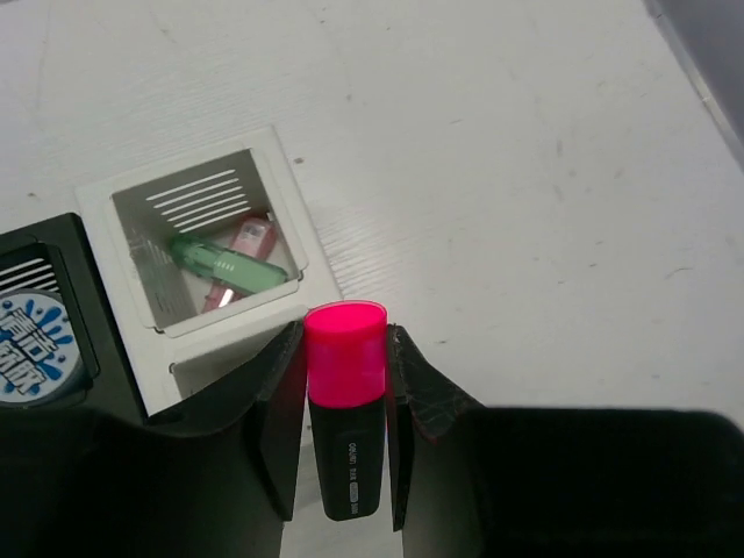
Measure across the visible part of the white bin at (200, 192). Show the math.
Actual span ~ 10.6 cm
Edge pixels: (111, 302), (316, 232)
Span in the image = sqrt((316 - 111)**2 + (302 - 232)**2) = 217 px
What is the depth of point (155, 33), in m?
0.384
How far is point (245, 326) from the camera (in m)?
0.224
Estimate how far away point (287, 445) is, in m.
0.101
